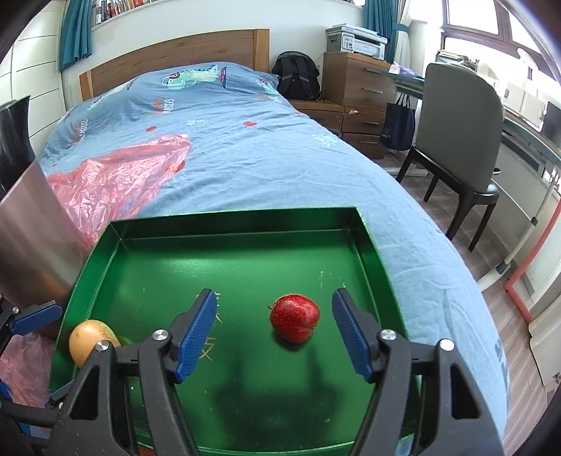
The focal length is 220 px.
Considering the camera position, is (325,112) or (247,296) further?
(325,112)

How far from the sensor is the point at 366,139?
1.445 m

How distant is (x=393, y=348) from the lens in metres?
0.062

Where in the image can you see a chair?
(459,140)

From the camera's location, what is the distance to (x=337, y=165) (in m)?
0.359

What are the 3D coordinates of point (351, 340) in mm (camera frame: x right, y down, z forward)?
(34, 46, 82)

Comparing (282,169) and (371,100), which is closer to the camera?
(282,169)

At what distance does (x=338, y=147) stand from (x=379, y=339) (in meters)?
0.447

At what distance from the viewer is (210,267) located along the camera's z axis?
20.6cm

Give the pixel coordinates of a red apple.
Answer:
(295,317)

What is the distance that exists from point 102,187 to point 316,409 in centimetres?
45.7

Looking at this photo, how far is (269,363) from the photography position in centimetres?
14.3

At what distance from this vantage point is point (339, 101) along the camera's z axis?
1.275 meters

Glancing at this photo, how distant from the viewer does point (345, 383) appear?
12.7 cm

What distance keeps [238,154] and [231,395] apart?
38.2cm

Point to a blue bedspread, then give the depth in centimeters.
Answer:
(245, 140), 45.0 centimeters

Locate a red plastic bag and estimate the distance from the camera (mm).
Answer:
(116, 179), 329 mm

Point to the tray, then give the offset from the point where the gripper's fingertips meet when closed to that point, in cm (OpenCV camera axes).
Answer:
[238, 219], offset (-3.9, -5.3, 9.9)

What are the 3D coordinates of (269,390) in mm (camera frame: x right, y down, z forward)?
(-4, 112, 127)

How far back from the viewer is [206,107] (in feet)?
2.601

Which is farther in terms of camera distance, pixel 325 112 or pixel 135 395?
pixel 325 112

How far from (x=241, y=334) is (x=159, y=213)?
0.650 feet
